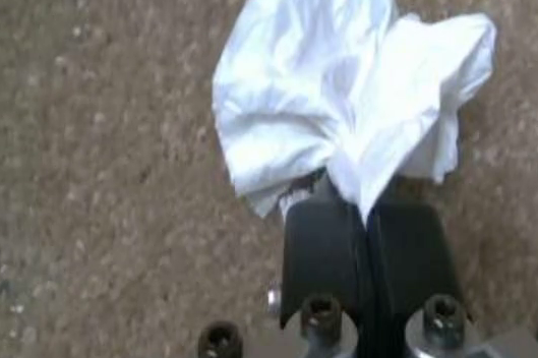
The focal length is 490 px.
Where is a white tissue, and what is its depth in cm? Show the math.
Location: (337, 85)
Opposite edges: (231, 35), (456, 162)
Apparent span = √((456 − 231)² + (162 − 35)²) = 258 px
Physical span ≈ 6.0 cm
Depth = focal length × physical span ÷ apparent span = 490 × 6.0 ÷ 258 = 11.4 cm
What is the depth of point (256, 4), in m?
0.120
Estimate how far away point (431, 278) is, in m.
0.101
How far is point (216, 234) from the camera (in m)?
0.119
